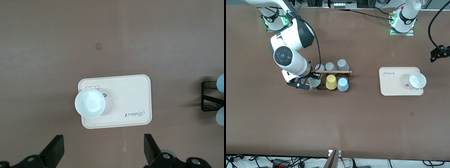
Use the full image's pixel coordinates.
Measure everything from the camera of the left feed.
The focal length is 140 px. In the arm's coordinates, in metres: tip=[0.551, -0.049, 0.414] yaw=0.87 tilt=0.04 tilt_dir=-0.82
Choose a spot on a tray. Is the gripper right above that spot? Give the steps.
Tray: at (133, 101)
Where the gripper would land: (111, 87)
Offset right in the image: about 0.093 m
Offset up in the image: about -0.064 m
Image right, in the arm's axes = (cos(yaw), sin(yaw)) = (cos(0.87), sin(0.87)) = (0.645, 0.764)
Image up, in the arm's axes = (-sin(yaw), cos(yaw)) = (-0.764, 0.645)
Move = offset right * image right + offset up * image up = 0.093 * (0.645, 0.764) + (-0.064) * (-0.764, 0.645) = (0.109, 0.030) m
Target = tip + move = (0.551, -0.049) + (0.109, 0.030) = (0.660, -0.019) m
Distance to move = sqrt(0.109^2 + 0.030^2) = 0.113 m
Lined up (within 0.02 m)? 0.113 >= 0.02, so no
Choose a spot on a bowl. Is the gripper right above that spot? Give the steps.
Bowl: at (89, 103)
Where the gripper would land: (111, 87)
Offset right in the image: about -0.090 m
Offset up in the image: about -0.064 m
Image right, in the arm's axes = (cos(yaw), sin(yaw)) = (cos(0.87), sin(0.87)) = (0.645, 0.764)
Image up, in the arm's axes = (-sin(yaw), cos(yaw)) = (-0.764, 0.645)
Move = offset right * image right + offset up * image up = -0.090 * (0.645, 0.764) + (-0.064) * (-0.764, 0.645) = (-0.009, -0.110) m
Target = tip + move = (0.551, -0.049) + (-0.009, -0.110) = (0.542, -0.159) m
Distance to move = sqrt((-0.009)^2 + (-0.110)^2) = 0.110 m
Lined up (within 0.02 m)? 0.110 >= 0.02, so no
